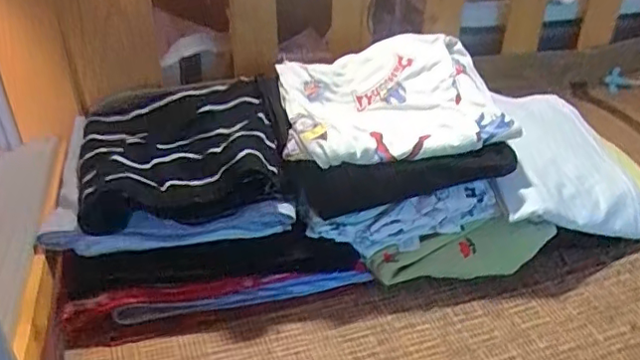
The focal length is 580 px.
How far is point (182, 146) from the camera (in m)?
0.57
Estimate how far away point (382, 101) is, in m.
0.56
